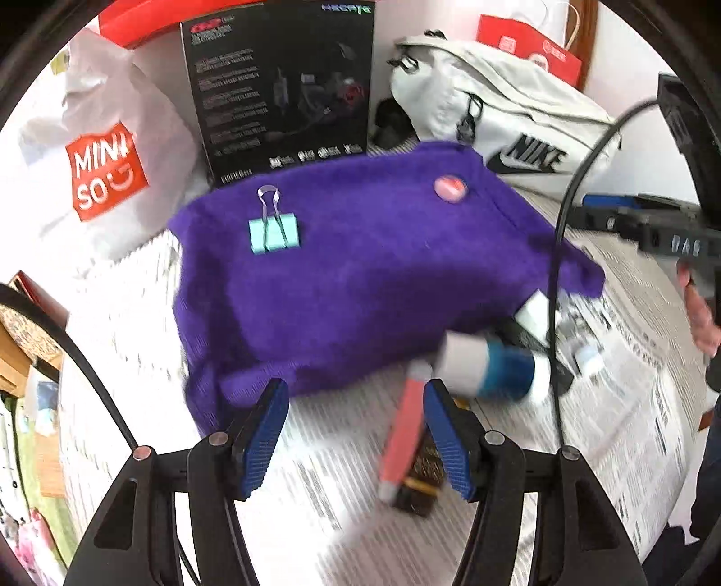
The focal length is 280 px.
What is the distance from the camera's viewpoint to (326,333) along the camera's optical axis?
0.607 feet

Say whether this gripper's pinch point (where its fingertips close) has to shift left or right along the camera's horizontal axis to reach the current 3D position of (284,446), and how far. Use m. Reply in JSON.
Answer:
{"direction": "left", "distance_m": 0.042}

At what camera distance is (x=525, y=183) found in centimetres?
30.5

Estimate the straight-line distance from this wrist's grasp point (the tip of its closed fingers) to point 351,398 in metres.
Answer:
0.039

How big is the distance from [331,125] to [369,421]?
1.079 ft

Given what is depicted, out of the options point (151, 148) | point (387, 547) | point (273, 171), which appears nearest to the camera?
point (387, 547)

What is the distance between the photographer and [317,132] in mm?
288

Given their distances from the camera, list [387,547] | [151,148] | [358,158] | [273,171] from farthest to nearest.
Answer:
[273,171] → [358,158] → [151,148] → [387,547]

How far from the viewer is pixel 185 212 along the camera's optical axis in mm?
218

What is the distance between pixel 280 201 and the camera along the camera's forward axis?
0.849 ft

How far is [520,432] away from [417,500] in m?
0.083

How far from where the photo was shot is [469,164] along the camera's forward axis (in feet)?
0.931

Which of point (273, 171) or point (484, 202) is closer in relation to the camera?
point (484, 202)

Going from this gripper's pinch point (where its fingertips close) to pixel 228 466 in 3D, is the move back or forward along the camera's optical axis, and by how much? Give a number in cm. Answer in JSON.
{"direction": "back", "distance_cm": 6.6}

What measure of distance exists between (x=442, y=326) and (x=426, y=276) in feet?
0.220

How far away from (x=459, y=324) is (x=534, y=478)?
0.373 feet

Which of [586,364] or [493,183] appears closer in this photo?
[586,364]

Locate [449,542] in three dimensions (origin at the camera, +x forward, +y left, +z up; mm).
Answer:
(110, -53, -130)

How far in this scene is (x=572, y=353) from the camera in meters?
0.179

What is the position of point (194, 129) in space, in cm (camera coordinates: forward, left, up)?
(22.9, 18.9, 21.5)

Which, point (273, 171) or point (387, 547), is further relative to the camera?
point (273, 171)

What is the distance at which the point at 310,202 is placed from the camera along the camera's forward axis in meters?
0.265

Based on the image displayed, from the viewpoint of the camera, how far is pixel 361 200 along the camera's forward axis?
27.1cm

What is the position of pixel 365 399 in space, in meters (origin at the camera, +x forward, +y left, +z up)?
(0.165, -0.006, -0.053)

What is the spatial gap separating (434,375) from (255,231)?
0.184 metres

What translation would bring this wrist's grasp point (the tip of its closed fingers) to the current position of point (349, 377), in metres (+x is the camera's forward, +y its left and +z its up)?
(0.032, 0.004, -0.003)

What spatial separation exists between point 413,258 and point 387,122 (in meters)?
0.291
